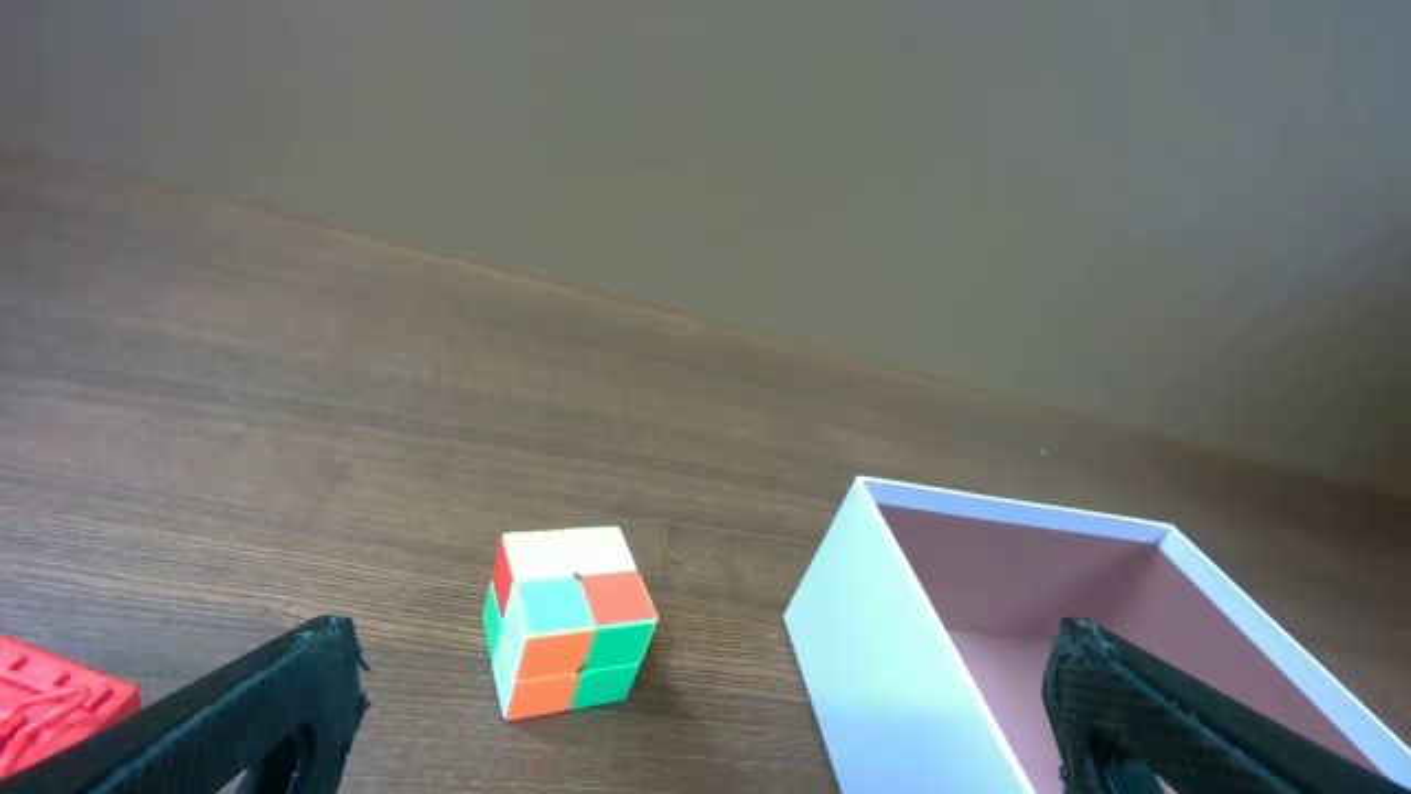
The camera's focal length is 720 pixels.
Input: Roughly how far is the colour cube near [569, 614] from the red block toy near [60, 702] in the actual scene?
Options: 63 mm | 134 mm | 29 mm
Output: 134 mm
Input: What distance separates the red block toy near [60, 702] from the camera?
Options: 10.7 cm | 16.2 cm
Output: 16.2 cm
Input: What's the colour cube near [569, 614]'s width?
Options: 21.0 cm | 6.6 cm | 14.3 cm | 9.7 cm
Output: 6.6 cm
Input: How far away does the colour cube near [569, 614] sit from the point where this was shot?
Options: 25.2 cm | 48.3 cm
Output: 25.2 cm
